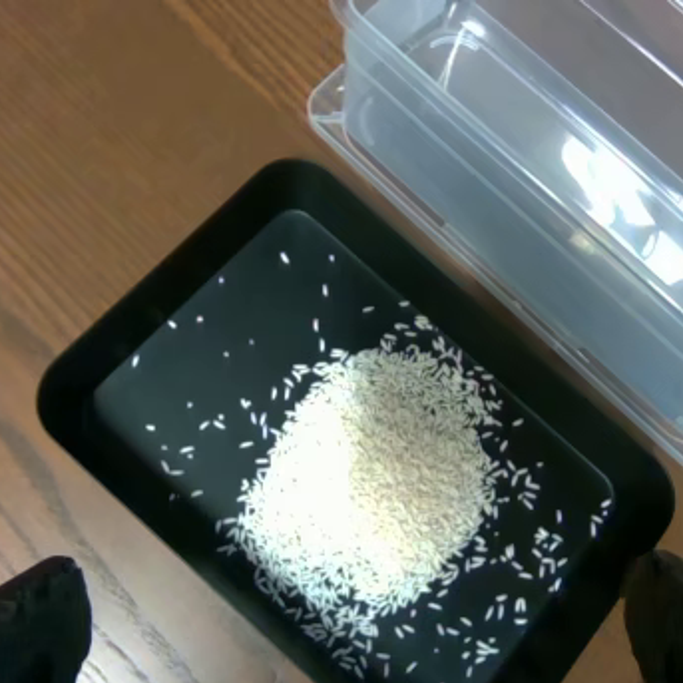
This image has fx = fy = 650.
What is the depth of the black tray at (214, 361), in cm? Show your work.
Actual size ≈ 28.3 cm
Edges: (154, 270), (577, 655)
Size in the image = √((577 − 154)² + (655 − 270)²) = 572 px
Distance from the camera = focal length × actual size ÷ size in the image = 650 × 28.3 ÷ 572 = 32.2 cm
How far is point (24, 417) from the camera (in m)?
0.329
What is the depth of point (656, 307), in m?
0.281
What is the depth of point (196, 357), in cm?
34.3
